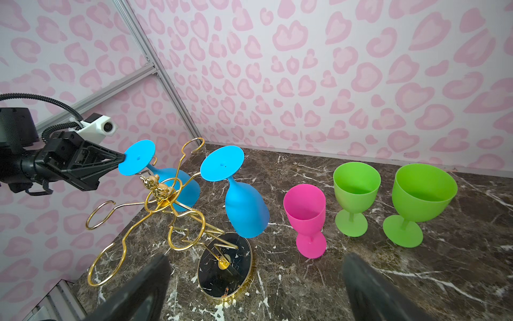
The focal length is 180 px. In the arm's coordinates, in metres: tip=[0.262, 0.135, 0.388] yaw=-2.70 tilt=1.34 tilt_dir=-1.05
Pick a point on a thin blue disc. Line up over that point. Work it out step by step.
Thin blue disc: at (221, 164)
Spot straight below the gripper: below the image
Gap right in the image: about -0.079 m
Gap up in the image: about 0.184 m
Image right, in the arm's axes = (cos(yaw), sin(yaw)) = (cos(-2.70), sin(-2.70)) = (-0.904, -0.427)
Image up, in the arm's axes = (-sin(yaw), cos(yaw)) = (0.427, -0.904)
Move = gap right * image right + gap up * image up = -0.079 * (-0.904, -0.427) + 0.184 * (0.427, -0.904) = (0.150, -0.133) m
Goal = tip + move = (0.262, 0.135) + (0.150, -0.133) = (0.412, 0.002) m
Length of the move = sqrt(0.150^2 + (-0.133)^2) = 0.200 m
Already lined up (within 0.02 m)? 0.200 >= 0.02, so no
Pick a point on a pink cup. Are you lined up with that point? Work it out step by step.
Pink cup: at (305, 198)
Spot straight below the gripper: below the image
Gap right in the image: about 0.046 m
Gap up in the image: about 0.212 m
Image right, in the arm's axes = (cos(yaw), sin(yaw)) = (cos(-2.70), sin(-2.70)) = (-0.904, -0.427)
Image up, in the arm's axes = (-sin(yaw), cos(yaw)) = (0.427, -0.904)
Move = gap right * image right + gap up * image up = 0.046 * (-0.904, -0.427) + 0.212 * (0.427, -0.904) = (0.049, -0.211) m
Goal = tip + move = (0.262, 0.135) + (0.049, -0.211) = (0.311, -0.076) m
Length of the move = sqrt(0.049^2 + (-0.211)^2) = 0.217 m
Lined up (within 0.02 m)? 0.217 >= 0.02, so no
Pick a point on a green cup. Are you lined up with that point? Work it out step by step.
Green cup: at (357, 178)
Spot straight below the gripper: below the image
Gap right in the image: about 0.165 m
Gap up in the image: about 0.239 m
Image right, in the arm's axes = (cos(yaw), sin(yaw)) = (cos(-2.70), sin(-2.70)) = (-0.904, -0.427)
Image up, in the arm's axes = (-sin(yaw), cos(yaw)) = (0.427, -0.904)
Move = gap right * image right + gap up * image up = 0.165 * (-0.904, -0.427) + 0.239 * (0.427, -0.904) = (-0.047, -0.287) m
Goal = tip + move = (0.262, 0.135) + (-0.047, -0.287) = (0.215, -0.152) m
Length of the move = sqrt((-0.047)^2 + (-0.287)^2) = 0.291 m
Lined up (within 0.02 m)? 0.291 >= 0.02, so no
